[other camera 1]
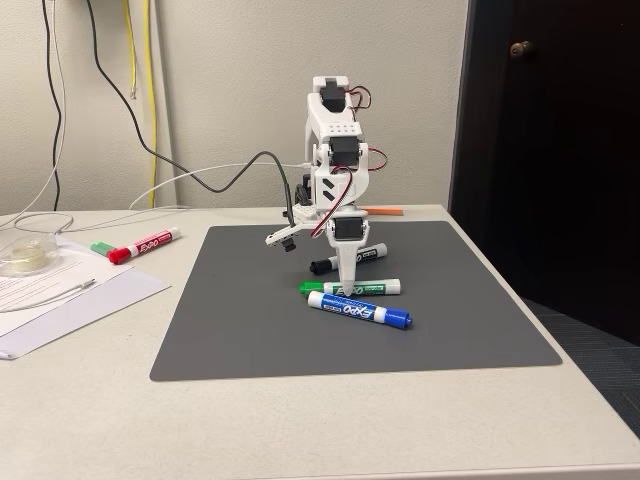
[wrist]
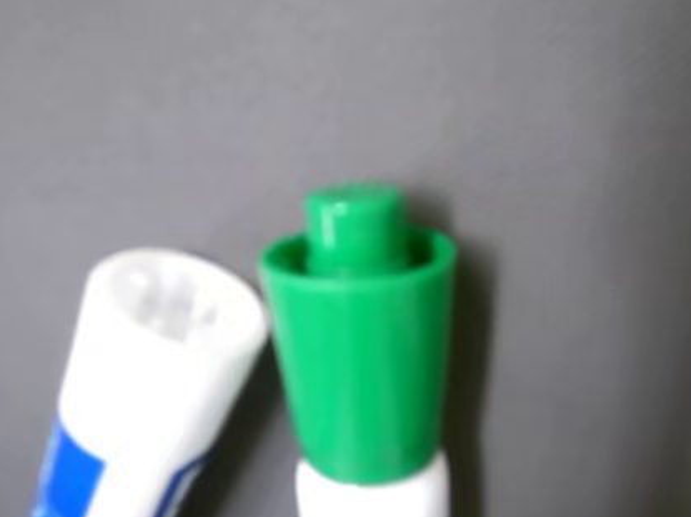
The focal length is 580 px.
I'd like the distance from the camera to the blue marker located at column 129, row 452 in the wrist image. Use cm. 7.2
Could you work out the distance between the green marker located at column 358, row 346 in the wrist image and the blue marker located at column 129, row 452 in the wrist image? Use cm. 3.6
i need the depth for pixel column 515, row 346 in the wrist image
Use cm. 6.7
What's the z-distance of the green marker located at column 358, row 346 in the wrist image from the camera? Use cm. 5.5
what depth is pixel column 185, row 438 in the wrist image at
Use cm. 7.2
